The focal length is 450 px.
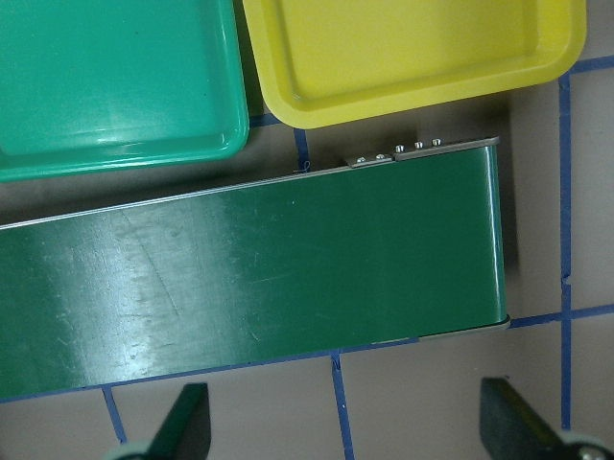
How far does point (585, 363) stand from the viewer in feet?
1.520

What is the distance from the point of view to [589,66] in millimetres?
384

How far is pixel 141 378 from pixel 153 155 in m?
0.192

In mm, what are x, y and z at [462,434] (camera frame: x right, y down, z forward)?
(168, 224, 486)

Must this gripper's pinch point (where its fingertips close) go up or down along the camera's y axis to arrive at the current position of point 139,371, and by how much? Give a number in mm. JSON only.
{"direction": "down", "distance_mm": 64}

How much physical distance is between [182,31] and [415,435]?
464mm

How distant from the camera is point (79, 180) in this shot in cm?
40.9

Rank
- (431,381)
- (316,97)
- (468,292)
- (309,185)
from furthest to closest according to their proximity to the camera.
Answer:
(431,381)
(316,97)
(468,292)
(309,185)

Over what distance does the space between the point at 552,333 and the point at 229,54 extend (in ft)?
1.342

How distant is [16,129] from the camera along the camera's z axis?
0.395 meters

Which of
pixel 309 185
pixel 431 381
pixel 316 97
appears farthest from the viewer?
pixel 431 381

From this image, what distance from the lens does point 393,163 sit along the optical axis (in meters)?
0.337

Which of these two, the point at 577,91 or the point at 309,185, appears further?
the point at 577,91

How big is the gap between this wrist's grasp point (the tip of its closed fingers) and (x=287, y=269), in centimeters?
20.3

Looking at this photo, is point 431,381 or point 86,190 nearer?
point 86,190

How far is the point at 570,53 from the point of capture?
354 millimetres

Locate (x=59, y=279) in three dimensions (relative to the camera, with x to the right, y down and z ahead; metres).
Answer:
(-0.203, 0.040, 0.362)

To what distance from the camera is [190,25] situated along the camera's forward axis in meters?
0.373

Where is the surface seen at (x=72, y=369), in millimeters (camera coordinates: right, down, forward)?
(-203, 120, 382)

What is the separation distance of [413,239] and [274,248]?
0.111 metres

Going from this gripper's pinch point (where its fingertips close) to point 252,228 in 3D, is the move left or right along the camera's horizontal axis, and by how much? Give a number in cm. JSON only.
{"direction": "left", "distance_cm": 5.6}

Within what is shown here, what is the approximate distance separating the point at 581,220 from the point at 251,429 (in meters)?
0.396

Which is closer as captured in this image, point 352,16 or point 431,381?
point 352,16

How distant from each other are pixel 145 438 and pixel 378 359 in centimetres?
26.8

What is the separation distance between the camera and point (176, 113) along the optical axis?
0.392 metres

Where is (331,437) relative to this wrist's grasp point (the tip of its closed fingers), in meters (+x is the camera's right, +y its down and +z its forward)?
(0.013, 0.169, 0.326)

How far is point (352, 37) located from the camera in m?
0.376
